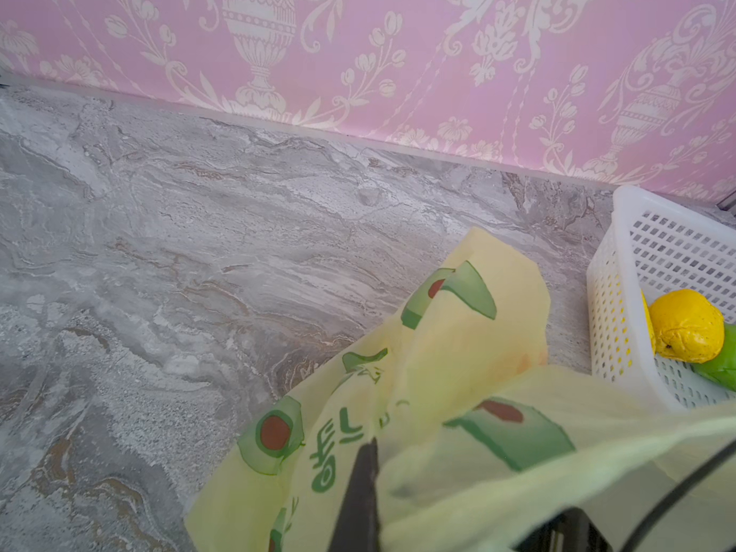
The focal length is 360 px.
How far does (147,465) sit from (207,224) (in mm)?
204

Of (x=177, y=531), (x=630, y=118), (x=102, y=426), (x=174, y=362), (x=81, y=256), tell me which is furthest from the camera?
(x=630, y=118)

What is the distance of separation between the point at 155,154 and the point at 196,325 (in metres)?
0.210

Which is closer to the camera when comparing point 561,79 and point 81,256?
point 81,256

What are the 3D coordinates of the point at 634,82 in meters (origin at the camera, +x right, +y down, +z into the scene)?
(0.373, -0.253, 0.476)

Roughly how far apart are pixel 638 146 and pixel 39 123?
0.811 meters

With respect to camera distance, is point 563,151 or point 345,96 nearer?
point 345,96

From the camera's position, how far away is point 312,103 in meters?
0.485

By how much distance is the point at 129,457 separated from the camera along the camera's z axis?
0.255 meters

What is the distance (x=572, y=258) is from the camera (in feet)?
1.533

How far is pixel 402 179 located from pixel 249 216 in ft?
0.668

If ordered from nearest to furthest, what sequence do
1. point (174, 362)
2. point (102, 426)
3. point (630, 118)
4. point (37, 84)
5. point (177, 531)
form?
1. point (177, 531)
2. point (102, 426)
3. point (174, 362)
4. point (37, 84)
5. point (630, 118)

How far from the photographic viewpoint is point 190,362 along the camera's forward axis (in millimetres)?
296

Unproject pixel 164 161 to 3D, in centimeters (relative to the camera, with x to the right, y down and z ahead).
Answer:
(-22.4, -11.9, 39.9)

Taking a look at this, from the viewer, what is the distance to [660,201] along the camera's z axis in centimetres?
39.2

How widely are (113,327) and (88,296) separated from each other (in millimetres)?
36

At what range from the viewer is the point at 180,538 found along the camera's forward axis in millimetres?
239

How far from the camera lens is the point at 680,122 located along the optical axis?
529mm

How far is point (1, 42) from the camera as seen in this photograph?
0.418 meters

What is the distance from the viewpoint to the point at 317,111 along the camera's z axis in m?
0.494

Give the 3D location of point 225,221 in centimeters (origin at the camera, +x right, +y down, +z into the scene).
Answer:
(-14.7, -5.4, 37.6)

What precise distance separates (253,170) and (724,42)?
0.621 metres

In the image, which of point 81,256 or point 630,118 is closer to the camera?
point 81,256
